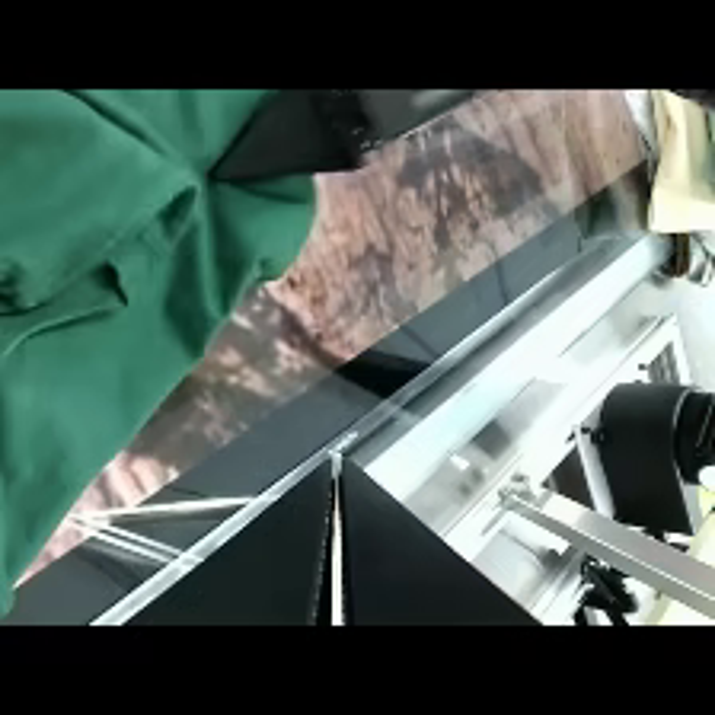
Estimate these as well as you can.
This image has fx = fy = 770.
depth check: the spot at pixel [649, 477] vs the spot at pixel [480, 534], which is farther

the spot at pixel [649, 477]

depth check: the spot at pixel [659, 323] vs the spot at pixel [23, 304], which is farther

the spot at pixel [659, 323]

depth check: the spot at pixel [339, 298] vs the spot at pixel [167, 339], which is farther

the spot at pixel [339, 298]

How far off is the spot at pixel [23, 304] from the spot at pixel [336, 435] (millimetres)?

~252 millimeters

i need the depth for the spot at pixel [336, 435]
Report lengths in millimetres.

~545 millimeters

